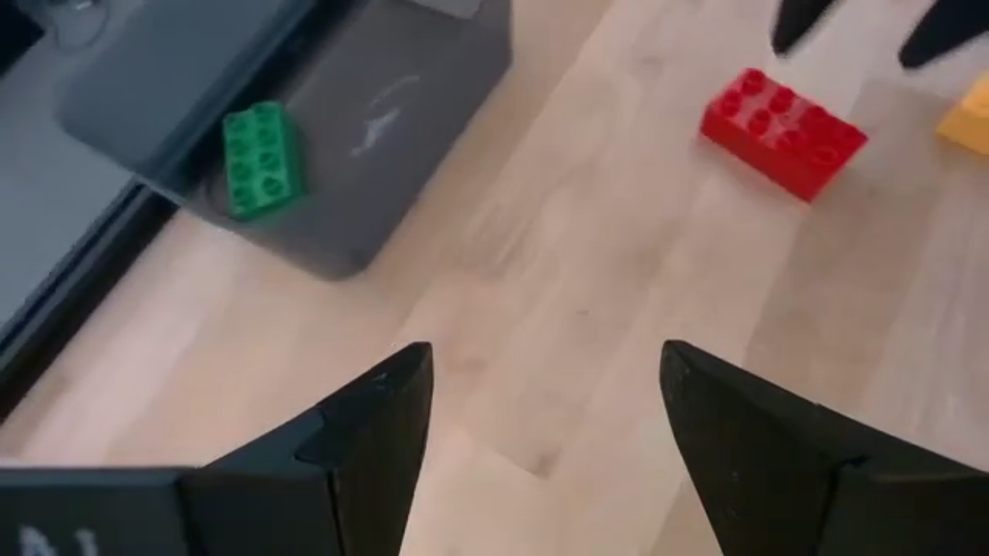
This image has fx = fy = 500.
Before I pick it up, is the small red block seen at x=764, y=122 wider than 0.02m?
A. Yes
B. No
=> A
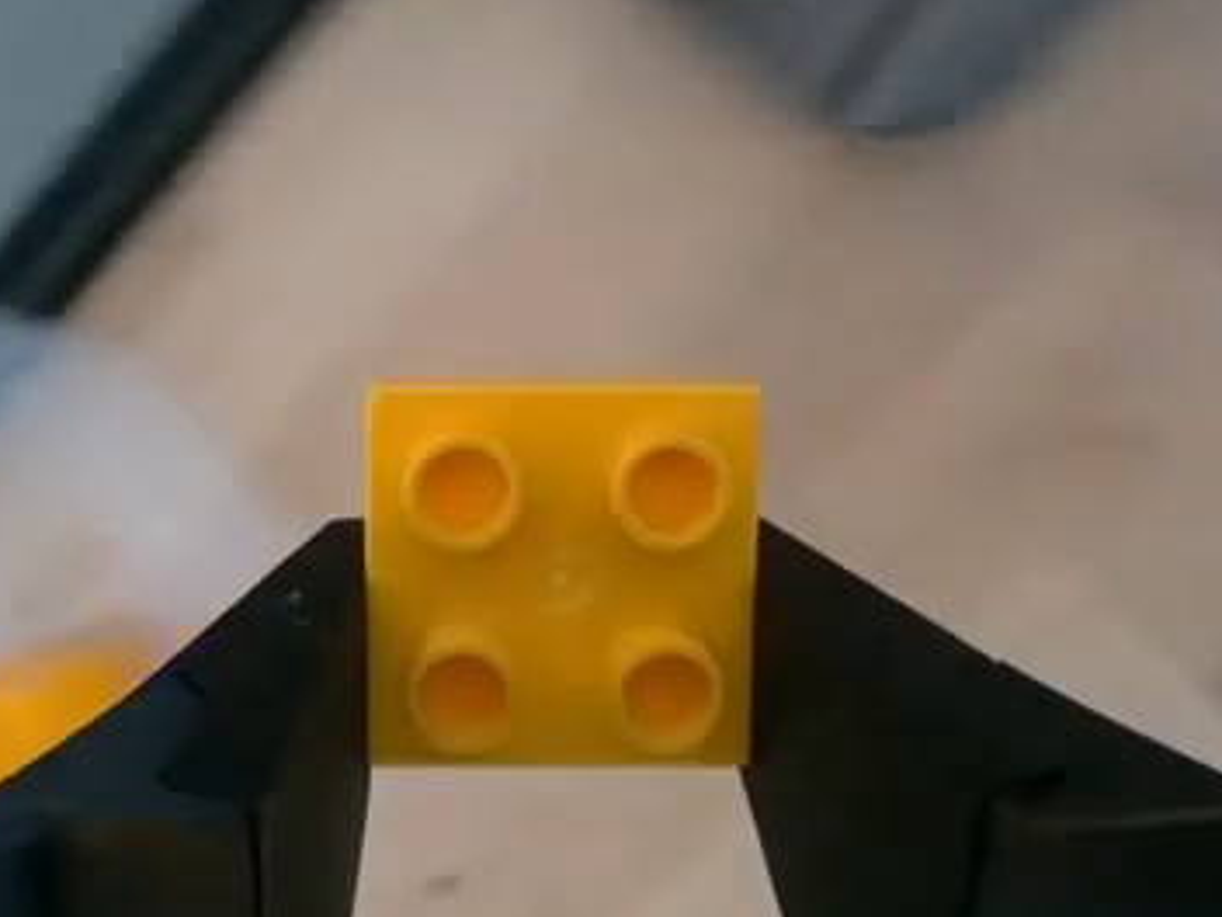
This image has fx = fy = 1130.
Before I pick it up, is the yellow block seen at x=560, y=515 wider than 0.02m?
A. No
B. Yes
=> B
